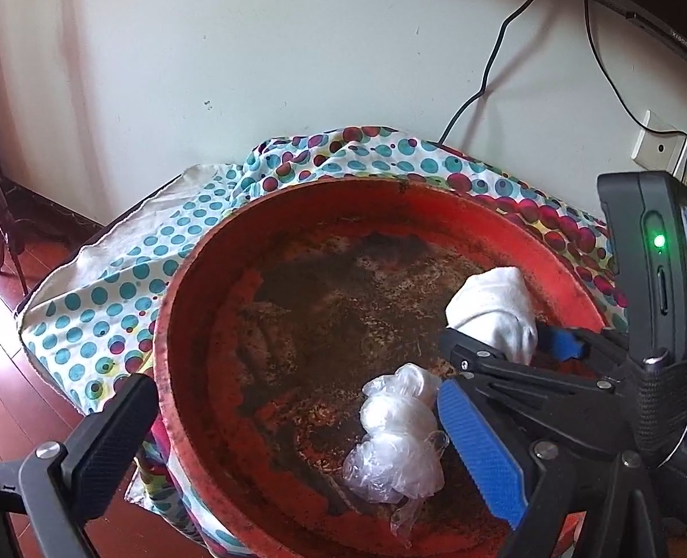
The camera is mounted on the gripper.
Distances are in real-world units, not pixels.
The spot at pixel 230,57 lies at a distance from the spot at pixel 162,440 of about 60.0 cm.
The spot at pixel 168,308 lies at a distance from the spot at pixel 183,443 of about 8.2 cm.
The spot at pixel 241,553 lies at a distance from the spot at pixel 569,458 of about 22.3 cm.
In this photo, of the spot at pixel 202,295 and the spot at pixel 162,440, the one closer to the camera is the spot at pixel 162,440.
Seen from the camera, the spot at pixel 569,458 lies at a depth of 6.5 cm.
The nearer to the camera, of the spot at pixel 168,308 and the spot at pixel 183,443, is the spot at pixel 183,443.
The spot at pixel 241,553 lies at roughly 18.0 cm from the camera.
